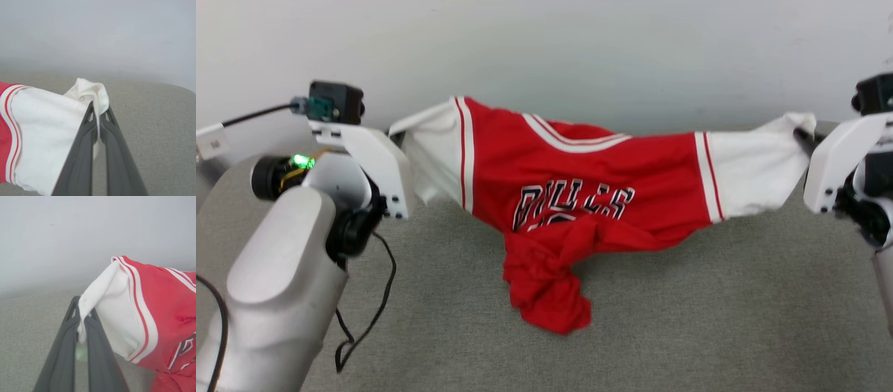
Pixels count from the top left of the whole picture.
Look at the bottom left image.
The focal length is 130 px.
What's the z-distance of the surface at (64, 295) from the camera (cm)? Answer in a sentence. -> From the viewpoint of this photo, the surface at (64, 295) is 41.3 cm away.
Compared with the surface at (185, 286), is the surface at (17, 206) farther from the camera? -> Yes.
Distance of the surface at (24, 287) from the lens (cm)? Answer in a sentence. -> Relative to the camera, the surface at (24, 287) sits at a depth of 56.3 cm.
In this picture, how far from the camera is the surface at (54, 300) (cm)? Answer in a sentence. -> The camera sees the surface at (54, 300) at a depth of 39.7 cm.
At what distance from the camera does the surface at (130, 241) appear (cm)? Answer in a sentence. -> The distance from the camera to the surface at (130, 241) is 51.5 cm.
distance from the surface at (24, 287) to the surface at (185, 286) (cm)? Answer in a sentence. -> The straight-line distance between the surface at (24, 287) and the surface at (185, 286) is 57.4 cm.
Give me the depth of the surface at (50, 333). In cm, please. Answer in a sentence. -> The scene depth at the surface at (50, 333) is 31.8 cm.
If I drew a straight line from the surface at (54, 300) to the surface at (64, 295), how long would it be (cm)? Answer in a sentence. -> A string stretched from the surface at (54, 300) to the surface at (64, 295) would measure 3.4 cm.
